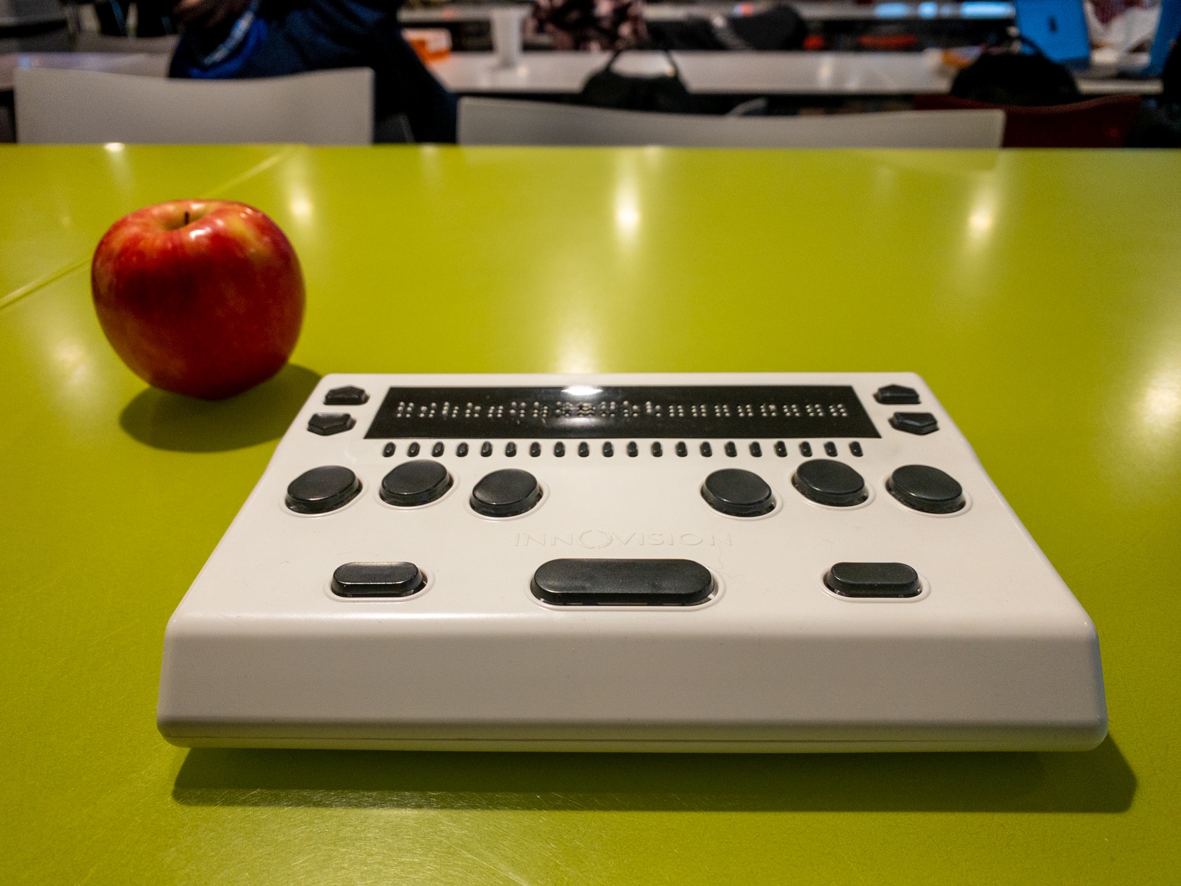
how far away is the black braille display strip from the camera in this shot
Around 314 millimeters
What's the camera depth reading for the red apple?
Around 337 millimeters
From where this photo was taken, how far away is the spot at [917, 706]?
Around 254 millimeters
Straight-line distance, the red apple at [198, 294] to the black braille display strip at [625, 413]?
Around 140 millimeters
